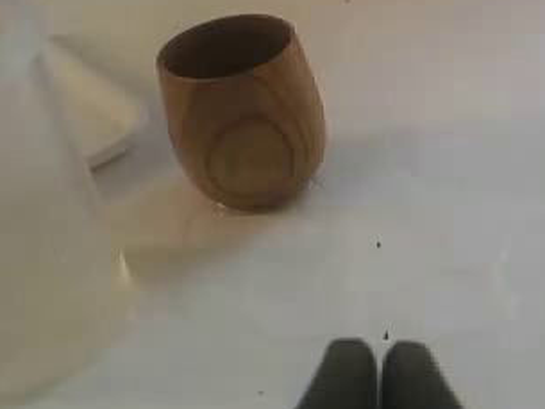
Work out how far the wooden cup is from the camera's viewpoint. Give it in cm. Depth: 41.5 cm.
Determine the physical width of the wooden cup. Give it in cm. About 7.9 cm across.
